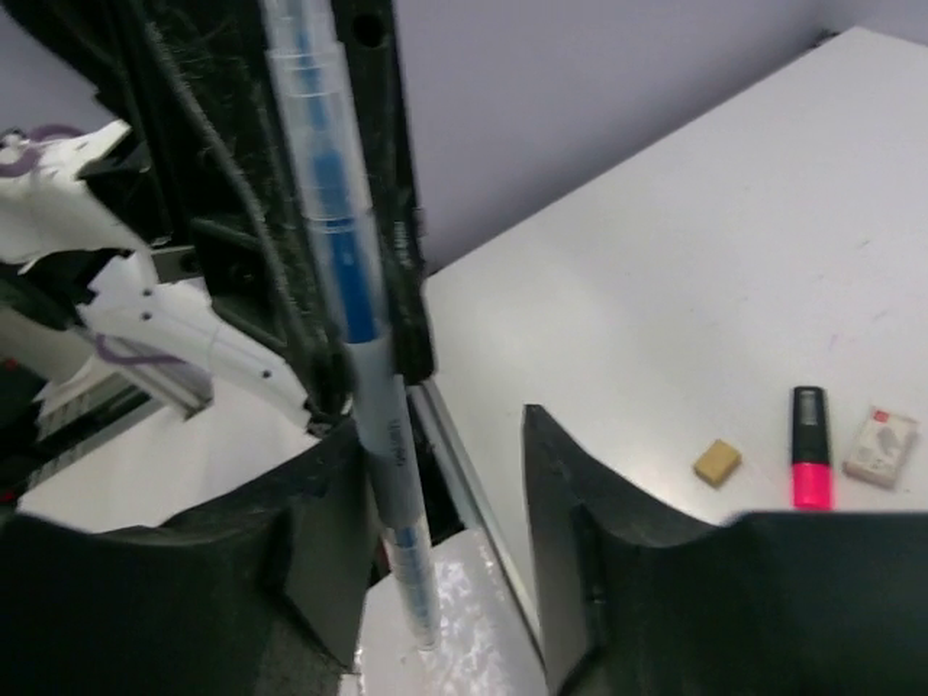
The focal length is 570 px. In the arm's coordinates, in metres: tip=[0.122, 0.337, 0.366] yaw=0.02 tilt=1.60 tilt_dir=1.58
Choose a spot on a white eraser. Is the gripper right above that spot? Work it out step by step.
White eraser: pixel (877, 456)
Going straight down, the gripper lands at: (454, 416)
Offset right in the image ≈ 0.183 m
Offset up in the image ≈ 0.128 m (measured parallel to the ground, though from here the point appears below the landing spot)
Image right, in the arm's axes = (cos(yaw), sin(yaw)) = (cos(0.02), sin(0.02)) = (1.000, 0.020)
Image up, in the arm's axes = (-sin(yaw), cos(yaw)) = (-0.020, 1.000)
Move = offset right × image right + offset up × image up = 0.183 × (1.000, 0.020) + 0.128 × (-0.020, 1.000) = (0.180, 0.132) m
New position = tip + move = (0.122, 0.337) + (0.180, 0.132) = (0.302, 0.469) m
Length of the move = √(0.180² + 0.132²) = 0.223 m
Lined up (within 0.02 m)? 0.223 ≥ 0.02, so no
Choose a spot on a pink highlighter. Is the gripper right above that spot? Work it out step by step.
Pink highlighter: pixel (809, 409)
Going straight down, the gripper lands at: (454, 416)
Offset right in the image ≈ 0.154 m
Offset up in the image ≈ 0.177 m
Image right, in the arm's axes = (cos(yaw), sin(yaw)) = (cos(0.02), sin(0.02)) = (1.000, 0.020)
Image up, in the arm's axes = (-sin(yaw), cos(yaw)) = (-0.020, 1.000)
Move = offset right × image right + offset up × image up = 0.154 × (1.000, 0.020) + 0.177 × (-0.020, 1.000) = (0.150, 0.180) m
New position = tip + move = (0.122, 0.337) + (0.150, 0.180) = (0.272, 0.517) m
Length of the move = √(0.150² + 0.180²) = 0.234 m
Lined up (within 0.02 m)? 0.234 ≥ 0.02, so no
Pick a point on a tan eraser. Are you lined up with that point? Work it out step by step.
Tan eraser: pixel (719, 460)
Going straight down, the gripper lands at: (454, 416)
Offset right in the image ≈ 0.077 m
Offset up in the image ≈ 0.149 m (measured parallel to the ground, though from here the point appears below the landing spot)
Image right, in the arm's axes = (cos(yaw), sin(yaw)) = (cos(0.02), sin(0.02)) = (1.000, 0.020)
Image up, in the arm's axes = (-sin(yaw), cos(yaw)) = (-0.020, 1.000)
Move = offset right × image right + offset up × image up = 0.077 × (1.000, 0.020) + 0.149 × (-0.020, 1.000) = (0.074, 0.151) m
New position = tip + move = (0.122, 0.337) + (0.074, 0.151) = (0.196, 0.488) m
Length of the move = √(0.074² + 0.151²) = 0.168 m
Lined up (within 0.02 m)? 0.168 ≥ 0.02, so no
